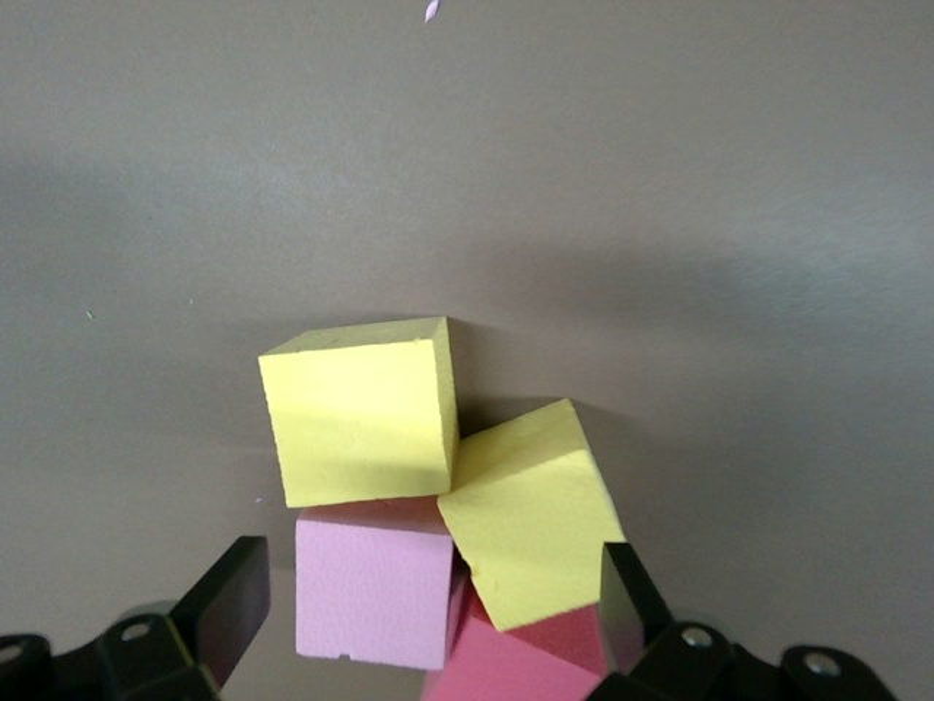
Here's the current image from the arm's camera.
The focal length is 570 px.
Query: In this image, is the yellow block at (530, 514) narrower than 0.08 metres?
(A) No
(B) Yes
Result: (B) Yes
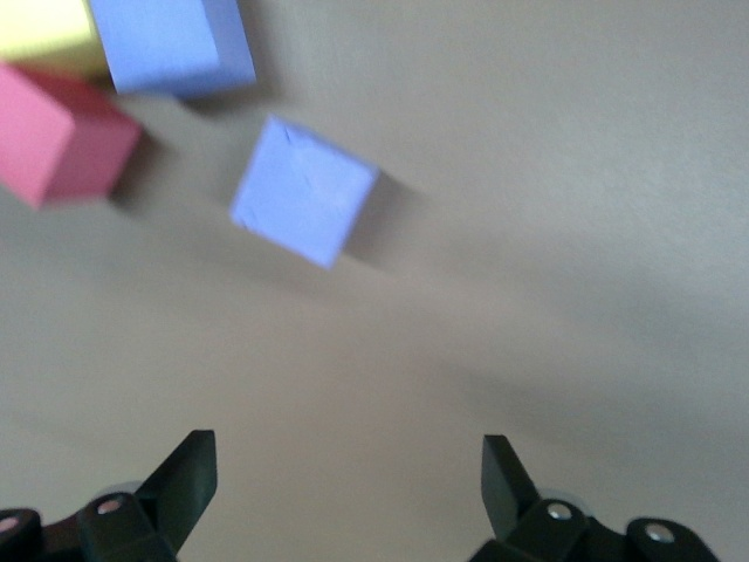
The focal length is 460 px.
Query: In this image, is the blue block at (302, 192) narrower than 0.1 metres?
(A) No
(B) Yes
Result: (B) Yes
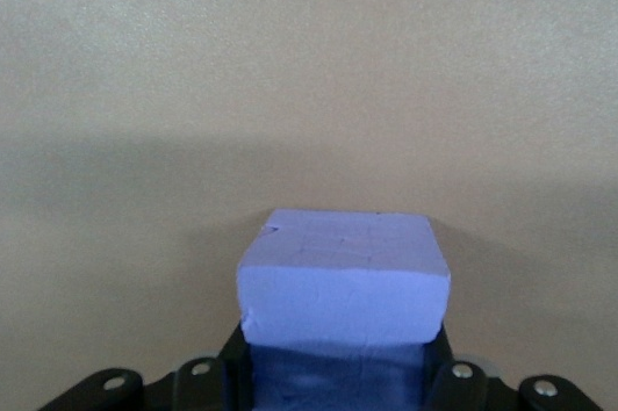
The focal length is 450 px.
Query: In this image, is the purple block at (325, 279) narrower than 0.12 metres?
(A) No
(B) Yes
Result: (B) Yes
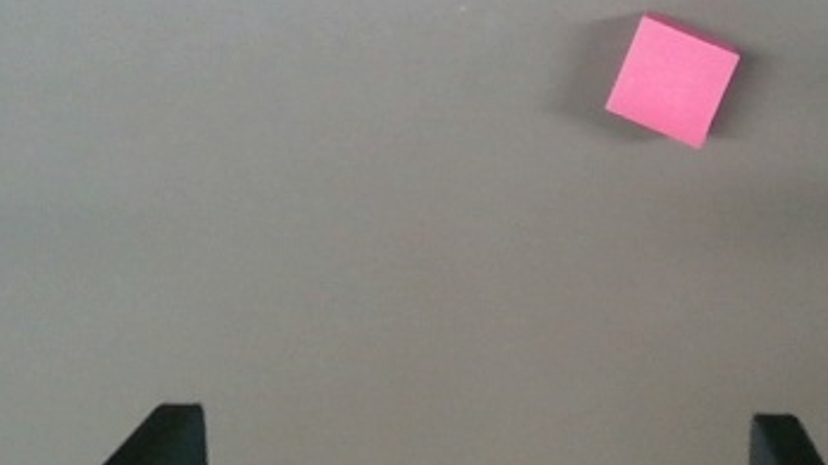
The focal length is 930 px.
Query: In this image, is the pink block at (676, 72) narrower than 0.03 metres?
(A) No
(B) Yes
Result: (A) No
